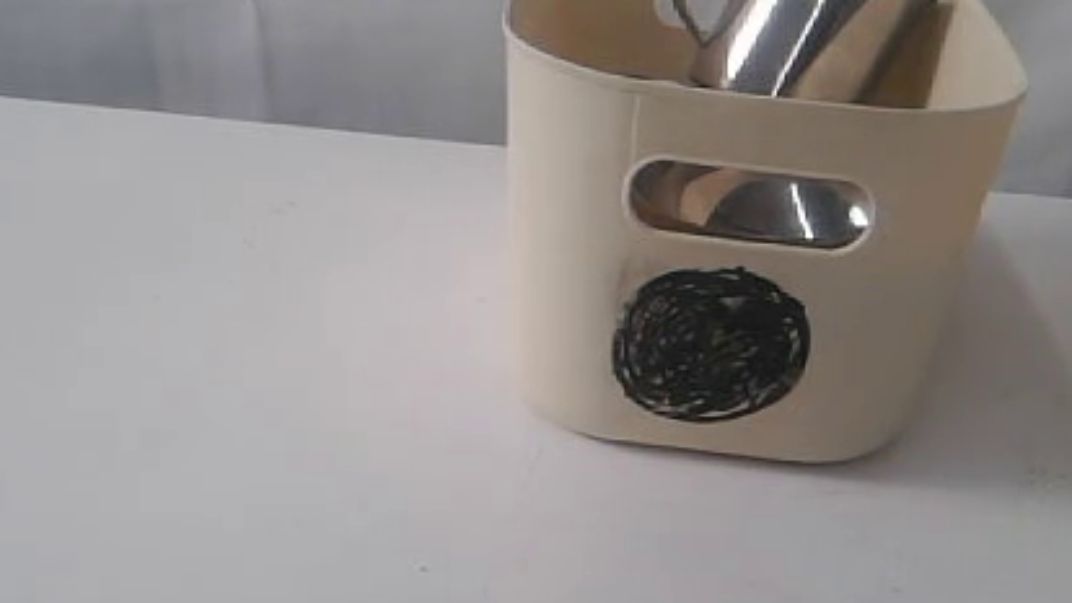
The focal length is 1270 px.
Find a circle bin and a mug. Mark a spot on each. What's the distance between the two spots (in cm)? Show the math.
Circle bin: pixel (674, 337), depth ≈ 43.7 cm
Mug: pixel (819, 14), depth ≈ 52.6 cm
Gap across the image ≈ 15.1 cm
Depth gap = 52.6 - 43.7 = 8.9 cm
Distance = sqrt(gap across the image^2 + depth gap^2) = sqrt(15.1^2 + 8.9^2) = 17.5 cm
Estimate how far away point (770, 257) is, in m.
0.417
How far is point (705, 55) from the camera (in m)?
0.577
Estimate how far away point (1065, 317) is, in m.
0.608
